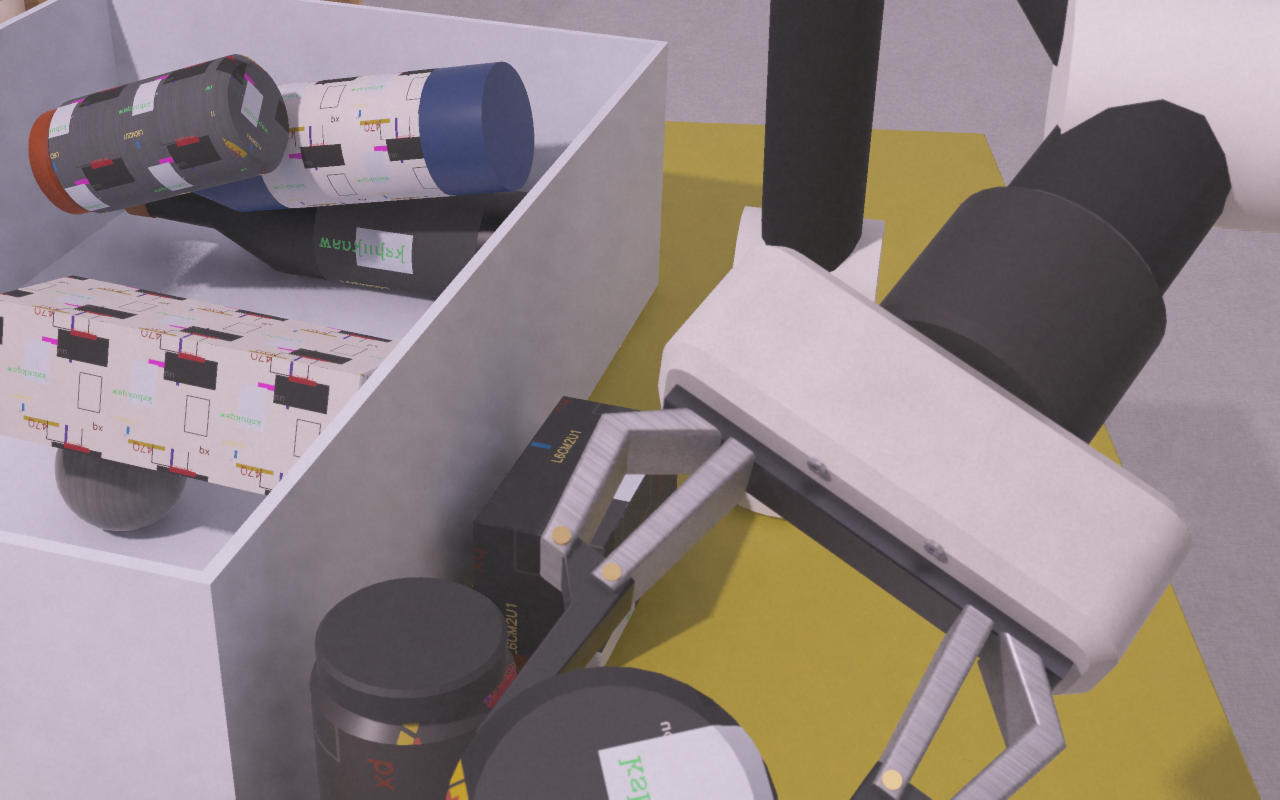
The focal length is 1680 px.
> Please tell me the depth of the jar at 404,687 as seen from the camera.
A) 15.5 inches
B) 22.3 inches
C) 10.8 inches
B) 22.3 inches
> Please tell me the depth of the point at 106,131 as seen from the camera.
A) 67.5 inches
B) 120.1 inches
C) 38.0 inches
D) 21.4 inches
C) 38.0 inches
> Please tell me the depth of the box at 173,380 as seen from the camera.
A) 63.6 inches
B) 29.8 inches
B) 29.8 inches
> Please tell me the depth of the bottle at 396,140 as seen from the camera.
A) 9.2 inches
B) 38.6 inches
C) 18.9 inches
B) 38.6 inches
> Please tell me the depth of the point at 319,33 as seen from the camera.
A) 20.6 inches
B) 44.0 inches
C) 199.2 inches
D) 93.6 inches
B) 44.0 inches
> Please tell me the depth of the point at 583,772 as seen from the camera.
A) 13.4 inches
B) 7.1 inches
A) 13.4 inches
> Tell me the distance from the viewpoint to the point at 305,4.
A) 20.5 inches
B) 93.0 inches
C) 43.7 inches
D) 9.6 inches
C) 43.7 inches
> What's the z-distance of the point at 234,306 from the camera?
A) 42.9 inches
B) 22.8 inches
A) 42.9 inches
